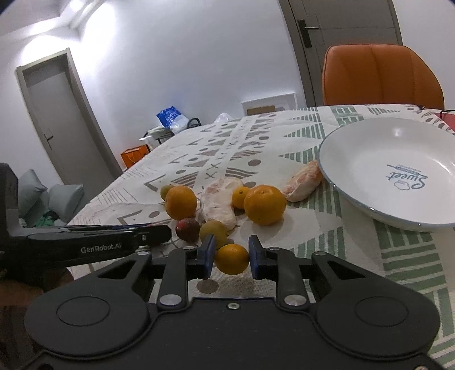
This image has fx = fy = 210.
Do you know how wide the small orange fruit seen at (264, 203) is? 3.8 cm.
I want to know how far the white plate is from the camera. 19.8 cm.
